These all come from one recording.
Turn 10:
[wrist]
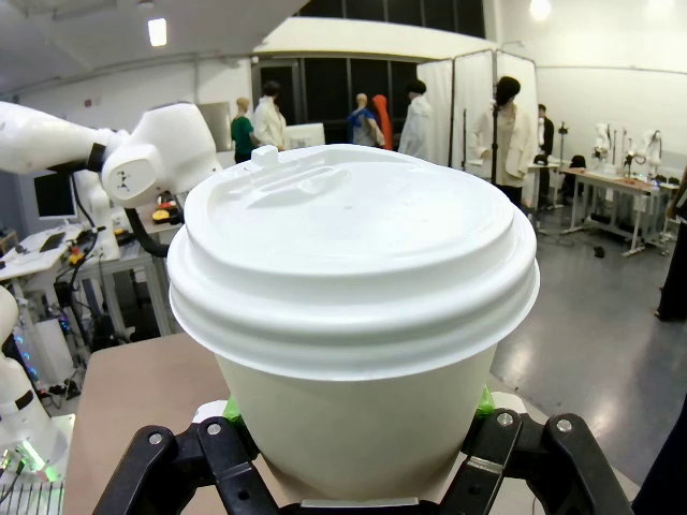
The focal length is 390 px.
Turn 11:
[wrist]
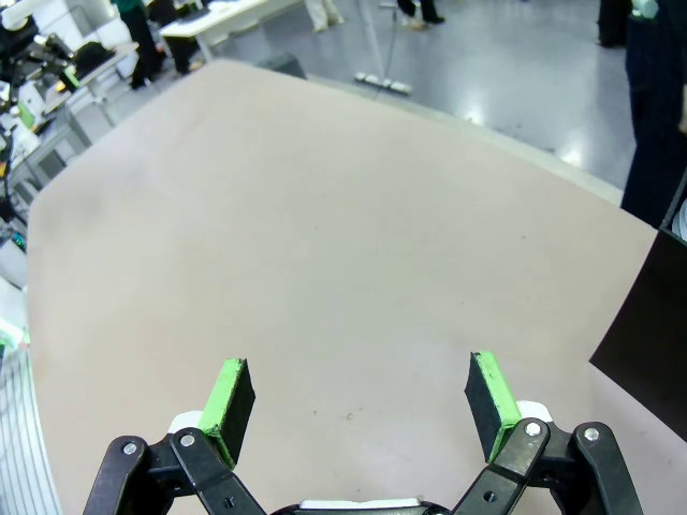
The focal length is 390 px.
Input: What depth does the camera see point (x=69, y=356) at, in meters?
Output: 0.4 m.
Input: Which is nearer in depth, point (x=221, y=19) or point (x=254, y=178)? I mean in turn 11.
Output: Point (x=254, y=178).
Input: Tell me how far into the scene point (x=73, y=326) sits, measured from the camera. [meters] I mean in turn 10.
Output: 2.1 m.
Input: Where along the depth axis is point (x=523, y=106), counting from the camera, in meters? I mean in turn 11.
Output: 2.0 m.
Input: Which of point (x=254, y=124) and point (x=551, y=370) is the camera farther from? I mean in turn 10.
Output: Point (x=254, y=124).
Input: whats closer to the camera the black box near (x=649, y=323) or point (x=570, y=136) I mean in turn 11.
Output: The black box near (x=649, y=323).
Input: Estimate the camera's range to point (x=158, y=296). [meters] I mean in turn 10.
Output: 2.1 m.
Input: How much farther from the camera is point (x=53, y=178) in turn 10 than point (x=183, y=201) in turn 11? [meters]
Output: 1.9 m.
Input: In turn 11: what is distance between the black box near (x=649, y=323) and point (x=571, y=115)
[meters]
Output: 2.2 m.
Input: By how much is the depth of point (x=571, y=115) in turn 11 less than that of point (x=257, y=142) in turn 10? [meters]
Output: 2.4 m.
